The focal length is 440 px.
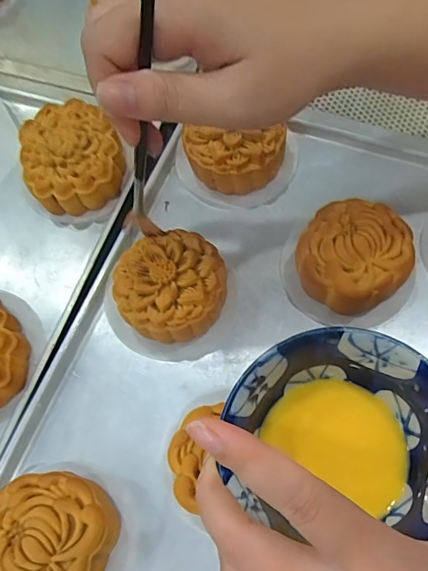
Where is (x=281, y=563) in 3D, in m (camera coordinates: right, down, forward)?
(0.024, 0.099, 0.140)

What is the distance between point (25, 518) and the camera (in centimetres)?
23.7

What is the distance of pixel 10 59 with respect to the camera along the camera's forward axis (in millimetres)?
450

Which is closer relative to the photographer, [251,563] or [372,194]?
[251,563]

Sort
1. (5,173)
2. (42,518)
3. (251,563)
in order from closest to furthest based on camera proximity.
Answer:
(251,563) < (42,518) < (5,173)

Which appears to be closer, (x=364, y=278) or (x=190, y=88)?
(x=190, y=88)

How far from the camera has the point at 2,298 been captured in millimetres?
344

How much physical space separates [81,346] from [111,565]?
14.7 centimetres

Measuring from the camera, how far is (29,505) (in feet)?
0.790

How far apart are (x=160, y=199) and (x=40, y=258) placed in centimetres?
10.3

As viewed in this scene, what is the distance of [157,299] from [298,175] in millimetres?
160

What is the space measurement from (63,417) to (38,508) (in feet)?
0.222

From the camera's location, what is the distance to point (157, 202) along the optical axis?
37.2 cm

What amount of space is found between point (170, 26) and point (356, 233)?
160mm

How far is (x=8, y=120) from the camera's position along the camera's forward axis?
0.421 metres

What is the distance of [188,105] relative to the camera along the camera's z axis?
0.216 m

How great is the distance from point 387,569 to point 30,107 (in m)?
0.440

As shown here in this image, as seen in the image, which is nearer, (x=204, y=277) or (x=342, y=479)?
(x=342, y=479)

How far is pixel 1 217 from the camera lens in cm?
37.9

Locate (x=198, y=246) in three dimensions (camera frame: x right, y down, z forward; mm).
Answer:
(-9, -24, 308)

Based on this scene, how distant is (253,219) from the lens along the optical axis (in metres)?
0.351

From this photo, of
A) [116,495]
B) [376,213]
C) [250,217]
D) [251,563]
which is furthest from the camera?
[250,217]

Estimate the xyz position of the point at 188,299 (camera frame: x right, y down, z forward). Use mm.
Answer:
(-15, 11, 290)
